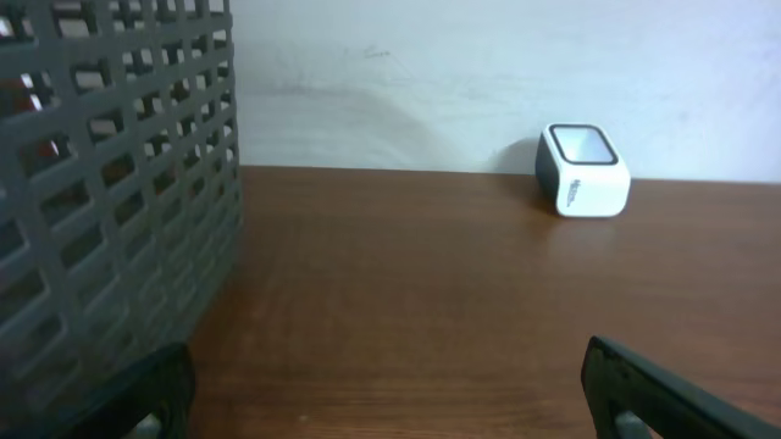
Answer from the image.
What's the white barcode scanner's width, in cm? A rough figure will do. 11 centimetres
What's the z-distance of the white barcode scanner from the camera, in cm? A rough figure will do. 48 centimetres
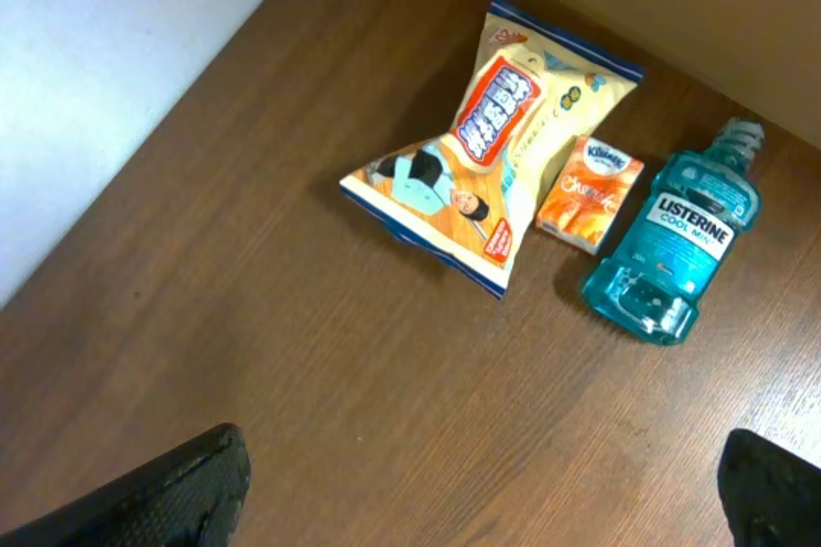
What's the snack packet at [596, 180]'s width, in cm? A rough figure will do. 5 centimetres
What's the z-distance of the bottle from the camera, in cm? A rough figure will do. 34 centimetres
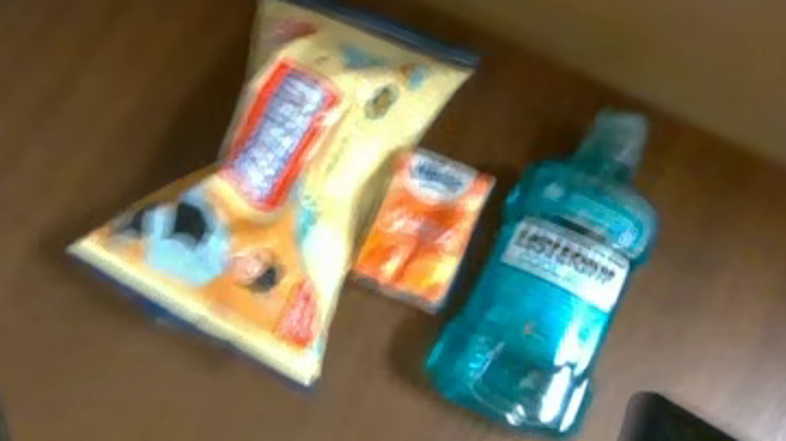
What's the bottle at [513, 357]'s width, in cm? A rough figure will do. 7 centimetres
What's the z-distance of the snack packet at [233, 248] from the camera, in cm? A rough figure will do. 33 centimetres
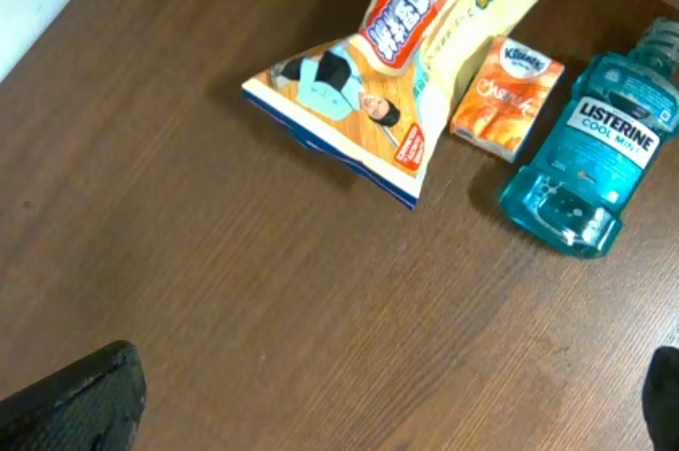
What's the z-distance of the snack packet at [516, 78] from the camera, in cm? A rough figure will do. 37 centimetres
